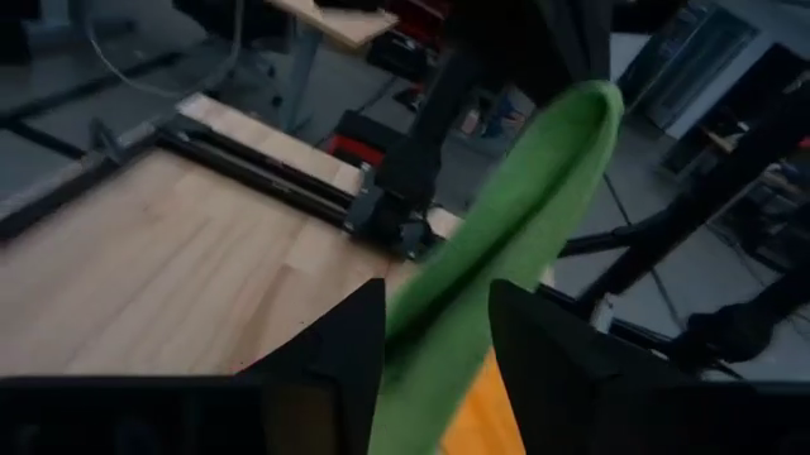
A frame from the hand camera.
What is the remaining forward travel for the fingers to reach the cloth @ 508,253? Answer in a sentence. To be level with the cloth @ 508,253, the gripper must still advance 3.1 cm.
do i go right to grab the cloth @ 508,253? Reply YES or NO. YES
